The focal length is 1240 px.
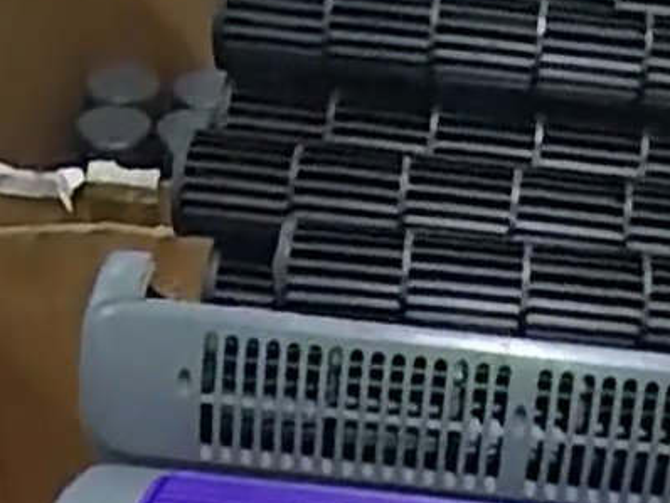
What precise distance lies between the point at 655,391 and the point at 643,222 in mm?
84

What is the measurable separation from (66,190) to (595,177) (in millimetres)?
470

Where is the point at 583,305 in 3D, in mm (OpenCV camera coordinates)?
(89, 19, 439)

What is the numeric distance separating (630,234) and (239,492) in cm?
17.5

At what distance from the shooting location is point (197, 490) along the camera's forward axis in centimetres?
41.9

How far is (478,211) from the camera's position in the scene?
0.467 m

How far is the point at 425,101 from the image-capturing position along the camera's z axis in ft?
1.656

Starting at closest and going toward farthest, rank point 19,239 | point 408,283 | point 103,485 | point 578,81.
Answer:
point 103,485
point 408,283
point 578,81
point 19,239

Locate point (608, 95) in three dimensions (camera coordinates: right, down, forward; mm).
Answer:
(110, -63, 501)

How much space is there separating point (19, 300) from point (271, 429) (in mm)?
406

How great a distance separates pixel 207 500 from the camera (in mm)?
416

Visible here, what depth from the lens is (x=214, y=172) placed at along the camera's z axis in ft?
1.564

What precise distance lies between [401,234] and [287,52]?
0.328 ft

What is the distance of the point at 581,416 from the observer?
0.415 metres

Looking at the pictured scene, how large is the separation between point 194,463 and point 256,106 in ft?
0.515

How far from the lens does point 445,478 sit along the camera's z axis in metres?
0.424

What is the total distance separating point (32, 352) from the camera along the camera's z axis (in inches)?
33.34

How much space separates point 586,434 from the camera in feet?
1.364

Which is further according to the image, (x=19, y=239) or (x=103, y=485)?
(x=19, y=239)

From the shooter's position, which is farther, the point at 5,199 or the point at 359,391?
the point at 5,199

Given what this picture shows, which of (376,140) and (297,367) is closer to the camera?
(297,367)

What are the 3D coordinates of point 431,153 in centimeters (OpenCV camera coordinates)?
(3.9, -3.9, 49.6)

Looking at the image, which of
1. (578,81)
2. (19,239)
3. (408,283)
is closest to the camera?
(408,283)
